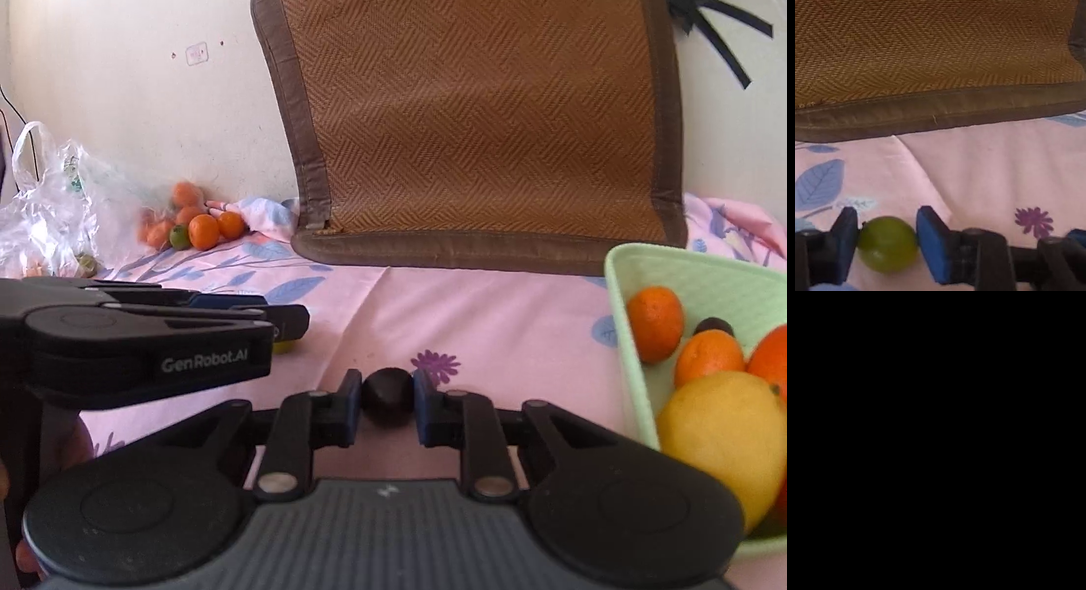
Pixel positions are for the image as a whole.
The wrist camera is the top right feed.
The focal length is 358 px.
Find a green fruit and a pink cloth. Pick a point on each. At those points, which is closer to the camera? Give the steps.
Green fruit: pixel (887, 245), depth ≈ 14.5 cm
Pink cloth: pixel (970, 167), depth ≈ 22.9 cm
Depths: 14.5 < 22.9
Closer: green fruit
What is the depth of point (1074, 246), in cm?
8.7
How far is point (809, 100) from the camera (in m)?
0.283
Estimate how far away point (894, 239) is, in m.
0.146
